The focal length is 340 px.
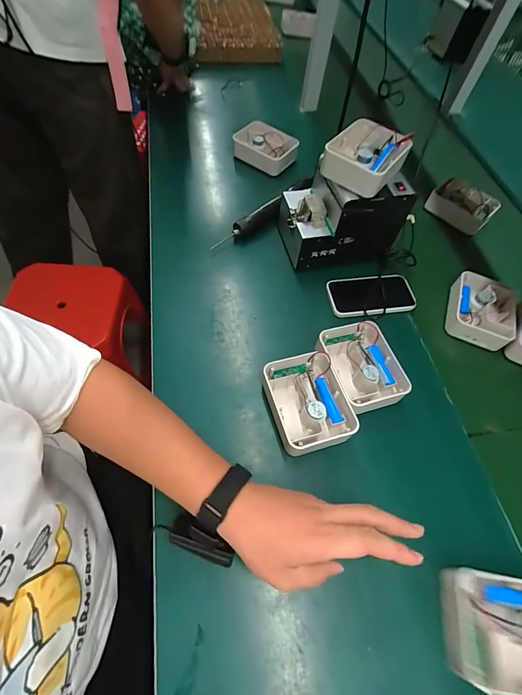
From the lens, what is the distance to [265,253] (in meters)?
0.644

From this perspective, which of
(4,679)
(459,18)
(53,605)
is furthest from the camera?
(459,18)

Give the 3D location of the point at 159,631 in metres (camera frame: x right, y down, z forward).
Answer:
(-0.106, 0.297, 0.356)

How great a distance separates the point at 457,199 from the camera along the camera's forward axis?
29.52 inches

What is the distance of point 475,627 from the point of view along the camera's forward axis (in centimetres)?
36.3

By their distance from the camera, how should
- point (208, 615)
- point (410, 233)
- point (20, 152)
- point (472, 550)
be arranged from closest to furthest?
point (208, 615), point (472, 550), point (410, 233), point (20, 152)

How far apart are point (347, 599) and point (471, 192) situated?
0.830 m

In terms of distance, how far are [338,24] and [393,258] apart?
1.806ft

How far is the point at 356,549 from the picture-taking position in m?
0.300

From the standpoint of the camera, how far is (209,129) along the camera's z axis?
2.840 ft

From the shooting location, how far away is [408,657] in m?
0.361

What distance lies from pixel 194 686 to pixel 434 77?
5.396ft

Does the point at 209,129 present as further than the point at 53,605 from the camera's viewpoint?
Yes

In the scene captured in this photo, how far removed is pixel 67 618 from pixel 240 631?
0.176m

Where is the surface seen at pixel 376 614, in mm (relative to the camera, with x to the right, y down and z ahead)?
(128, 296, 378)

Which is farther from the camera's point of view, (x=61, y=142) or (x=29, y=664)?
(x=61, y=142)

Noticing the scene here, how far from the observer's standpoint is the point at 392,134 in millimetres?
519

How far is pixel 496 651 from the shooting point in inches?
14.06

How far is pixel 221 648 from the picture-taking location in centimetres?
35.5

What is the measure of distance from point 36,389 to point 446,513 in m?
0.572

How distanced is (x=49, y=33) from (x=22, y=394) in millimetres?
723

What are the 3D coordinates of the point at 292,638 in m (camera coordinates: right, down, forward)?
(0.034, 0.311, 0.363)
